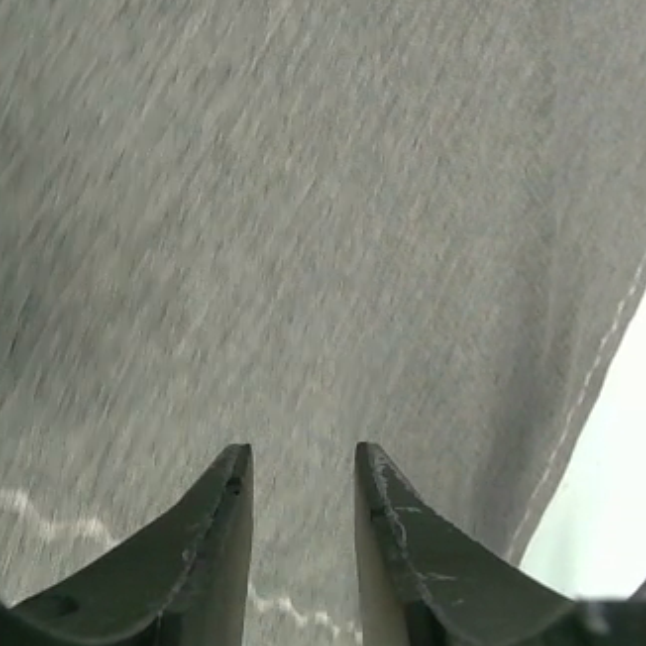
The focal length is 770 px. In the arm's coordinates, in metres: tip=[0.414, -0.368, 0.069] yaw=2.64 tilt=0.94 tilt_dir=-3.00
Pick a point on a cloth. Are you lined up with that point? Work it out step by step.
Cloth: at (72, 189)
Spot straight below the gripper: (139, 386)
Gap right in the image ~ -0.011 m
Gap up in the image ~ 0.047 m
Image right, in the arm's axes = (cos(yaw), sin(yaw)) = (cos(2.64), sin(2.64)) = (-0.877, 0.481)
Image up, in the arm's axes = (-sin(yaw), cos(yaw)) = (-0.481, -0.877)
Move = gap right * image right + gap up * image up = -0.011 * (-0.877, 0.481) + 0.047 * (-0.481, -0.877) = (-0.013, -0.047) m
Goal = tip + move = (0.414, -0.368) + (-0.013, -0.047) = (0.401, -0.415) m
Length of the move = sqrt((-0.013)**2 + (-0.047)**2) = 0.049 m
Lined up (within 0.02 m)? 0.049 >= 0.02, so no
